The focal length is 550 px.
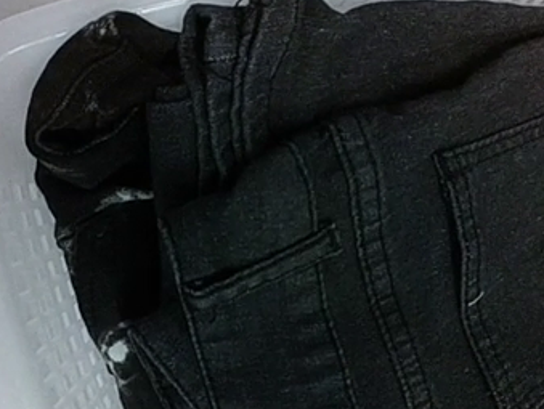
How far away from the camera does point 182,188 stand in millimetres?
182

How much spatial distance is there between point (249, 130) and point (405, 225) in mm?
70

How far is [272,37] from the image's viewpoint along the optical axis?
16.6 centimetres

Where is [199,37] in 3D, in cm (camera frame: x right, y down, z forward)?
(-2.3, -5.3, 16.9)

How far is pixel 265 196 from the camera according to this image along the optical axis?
0.178 metres

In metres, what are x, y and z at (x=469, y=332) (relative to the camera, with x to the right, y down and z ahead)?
(0.081, 0.052, 0.211)

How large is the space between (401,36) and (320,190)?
65 millimetres

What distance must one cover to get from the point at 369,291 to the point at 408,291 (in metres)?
0.016

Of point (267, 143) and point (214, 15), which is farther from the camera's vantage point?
point (267, 143)

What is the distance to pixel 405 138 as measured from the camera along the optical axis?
193 millimetres

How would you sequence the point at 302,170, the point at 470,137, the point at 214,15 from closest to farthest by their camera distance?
the point at 214,15
the point at 302,170
the point at 470,137

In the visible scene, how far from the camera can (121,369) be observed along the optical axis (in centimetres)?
20.6

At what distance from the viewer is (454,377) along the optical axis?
207 mm

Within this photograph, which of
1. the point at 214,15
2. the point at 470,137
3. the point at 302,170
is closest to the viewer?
the point at 214,15

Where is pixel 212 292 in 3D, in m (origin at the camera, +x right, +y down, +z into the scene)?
(-0.020, 0.029, 0.181)

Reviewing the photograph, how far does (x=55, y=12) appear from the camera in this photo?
6.23 inches

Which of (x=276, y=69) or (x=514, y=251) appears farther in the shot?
(x=514, y=251)

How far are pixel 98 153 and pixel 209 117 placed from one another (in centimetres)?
4.2

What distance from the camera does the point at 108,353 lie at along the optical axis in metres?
0.205

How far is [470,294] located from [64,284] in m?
0.162

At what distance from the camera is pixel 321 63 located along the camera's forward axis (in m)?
0.184

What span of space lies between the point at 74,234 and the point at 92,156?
39 millimetres

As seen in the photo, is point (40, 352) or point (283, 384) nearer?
point (40, 352)
